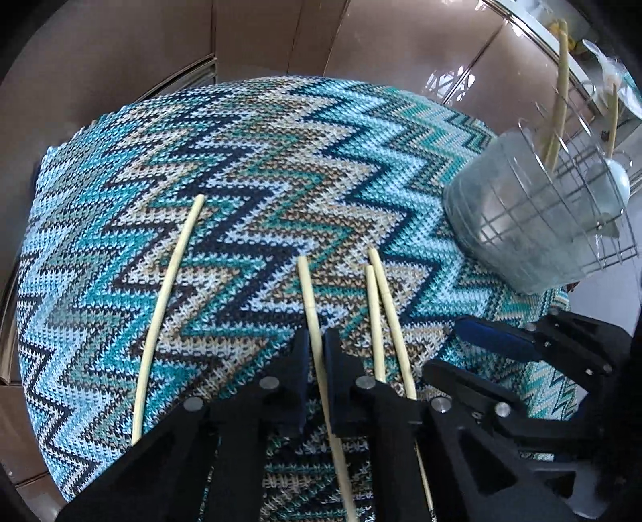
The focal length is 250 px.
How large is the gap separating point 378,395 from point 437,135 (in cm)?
24.7

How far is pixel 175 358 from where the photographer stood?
103 mm

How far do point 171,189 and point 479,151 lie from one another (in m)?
0.31

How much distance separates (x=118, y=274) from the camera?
0.349 ft

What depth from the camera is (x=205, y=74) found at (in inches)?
10.41

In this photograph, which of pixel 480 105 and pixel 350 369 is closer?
pixel 350 369

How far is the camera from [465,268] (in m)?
0.16

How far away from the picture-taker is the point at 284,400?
7.3 centimetres

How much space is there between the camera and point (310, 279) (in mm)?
129

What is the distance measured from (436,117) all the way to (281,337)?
0.905ft

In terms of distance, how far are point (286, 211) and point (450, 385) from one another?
129 mm

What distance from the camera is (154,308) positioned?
108mm

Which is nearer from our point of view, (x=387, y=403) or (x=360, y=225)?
(x=387, y=403)

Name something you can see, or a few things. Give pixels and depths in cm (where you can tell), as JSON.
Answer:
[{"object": "blue zigzag knitted mat", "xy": [249, 169], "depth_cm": 14.1}, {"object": "wire utensil holder", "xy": [553, 209]}, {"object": "white spoon", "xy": [616, 180]}, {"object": "brown tiled floor", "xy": [257, 36]}]

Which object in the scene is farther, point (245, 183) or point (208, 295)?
point (245, 183)

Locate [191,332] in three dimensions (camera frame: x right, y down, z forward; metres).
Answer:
(-0.063, 0.031, 0.109)

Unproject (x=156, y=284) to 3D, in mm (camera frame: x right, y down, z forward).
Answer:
(-86, 8, 111)

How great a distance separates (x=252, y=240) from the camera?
0.425 feet
